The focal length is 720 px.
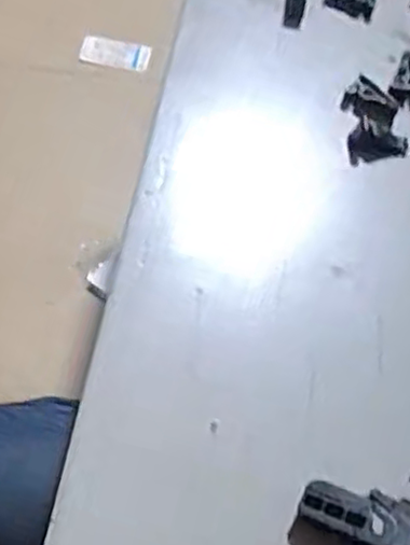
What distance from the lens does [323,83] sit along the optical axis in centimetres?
41.4

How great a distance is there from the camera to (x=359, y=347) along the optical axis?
14.66 inches

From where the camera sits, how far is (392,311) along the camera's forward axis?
14.70 inches

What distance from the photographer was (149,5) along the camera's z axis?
56.85 inches

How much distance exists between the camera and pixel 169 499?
370 millimetres

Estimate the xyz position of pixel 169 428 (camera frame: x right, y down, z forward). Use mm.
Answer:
(-19, 82, 378)

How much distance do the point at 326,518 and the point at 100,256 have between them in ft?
2.33

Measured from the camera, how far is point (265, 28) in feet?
1.46

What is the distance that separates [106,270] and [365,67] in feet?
1.89

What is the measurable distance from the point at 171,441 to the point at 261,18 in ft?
0.85

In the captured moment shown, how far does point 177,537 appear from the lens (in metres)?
0.36

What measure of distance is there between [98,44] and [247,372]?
0.91 m

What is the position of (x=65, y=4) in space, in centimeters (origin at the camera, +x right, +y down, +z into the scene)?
(-30.8, -58.5, 156.6)

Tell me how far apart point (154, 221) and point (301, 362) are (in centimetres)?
10.5

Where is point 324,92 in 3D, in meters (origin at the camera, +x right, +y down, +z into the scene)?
(0.065, -0.100, 0.413)

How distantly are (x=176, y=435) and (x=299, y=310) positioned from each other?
0.09 m

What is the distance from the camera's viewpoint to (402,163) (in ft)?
1.30

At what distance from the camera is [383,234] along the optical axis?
0.38m
